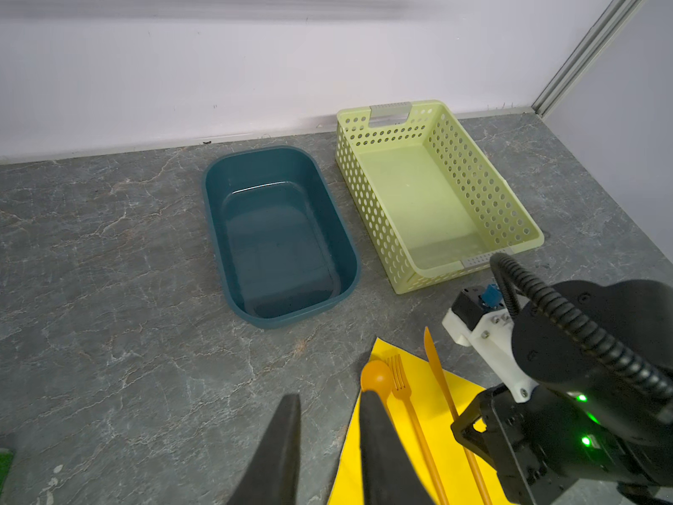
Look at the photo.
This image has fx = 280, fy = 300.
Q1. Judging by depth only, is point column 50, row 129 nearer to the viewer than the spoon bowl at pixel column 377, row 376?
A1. No

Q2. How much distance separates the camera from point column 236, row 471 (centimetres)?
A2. Around 29.1 centimetres.

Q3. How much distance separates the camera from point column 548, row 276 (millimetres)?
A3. Maybe 480 millimetres.

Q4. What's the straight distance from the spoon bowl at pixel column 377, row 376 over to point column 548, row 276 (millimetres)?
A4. Around 343 millimetres.

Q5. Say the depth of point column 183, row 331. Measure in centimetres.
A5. I'd estimate 34.4 centimetres.

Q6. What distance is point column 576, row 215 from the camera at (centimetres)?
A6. Its depth is about 56.3 centimetres.

